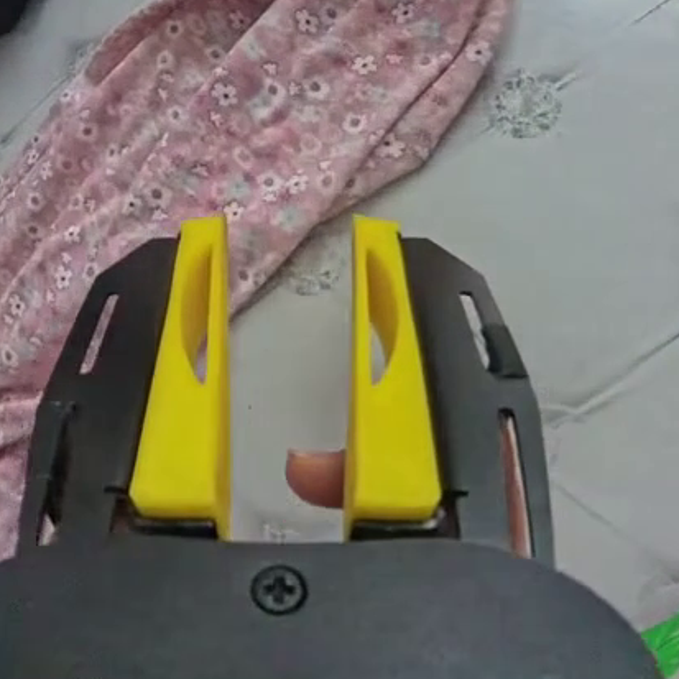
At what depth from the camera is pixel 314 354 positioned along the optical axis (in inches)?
9.05

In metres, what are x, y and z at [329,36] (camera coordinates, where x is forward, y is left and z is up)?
(0.210, 0.000, 0.157)

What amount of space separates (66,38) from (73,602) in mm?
423

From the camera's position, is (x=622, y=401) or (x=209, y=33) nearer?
(x=622, y=401)

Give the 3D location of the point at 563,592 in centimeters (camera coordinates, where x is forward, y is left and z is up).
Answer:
(5.4, -3.0, -3.4)

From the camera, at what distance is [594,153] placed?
18.9cm

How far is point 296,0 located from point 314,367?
198mm

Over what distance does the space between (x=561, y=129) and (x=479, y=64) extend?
0.051 metres

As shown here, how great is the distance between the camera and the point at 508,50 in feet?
0.645

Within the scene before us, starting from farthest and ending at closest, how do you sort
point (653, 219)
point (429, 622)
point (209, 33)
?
point (209, 33) > point (653, 219) > point (429, 622)

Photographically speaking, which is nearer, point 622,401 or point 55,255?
point 622,401

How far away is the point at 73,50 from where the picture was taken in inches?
11.29

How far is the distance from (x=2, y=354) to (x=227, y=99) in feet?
0.708

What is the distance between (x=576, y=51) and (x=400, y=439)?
21.8 centimetres

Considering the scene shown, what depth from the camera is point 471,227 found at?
20.7 cm

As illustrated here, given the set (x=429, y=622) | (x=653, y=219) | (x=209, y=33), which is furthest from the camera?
(x=209, y=33)

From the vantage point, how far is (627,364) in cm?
18.9

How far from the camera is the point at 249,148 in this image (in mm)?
228

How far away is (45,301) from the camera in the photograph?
0.243m

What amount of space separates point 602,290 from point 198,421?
0.185m

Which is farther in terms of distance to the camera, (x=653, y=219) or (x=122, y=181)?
(x=122, y=181)

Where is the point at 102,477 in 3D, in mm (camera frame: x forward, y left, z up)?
(64, 34, -22)

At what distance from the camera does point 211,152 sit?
0.229 metres
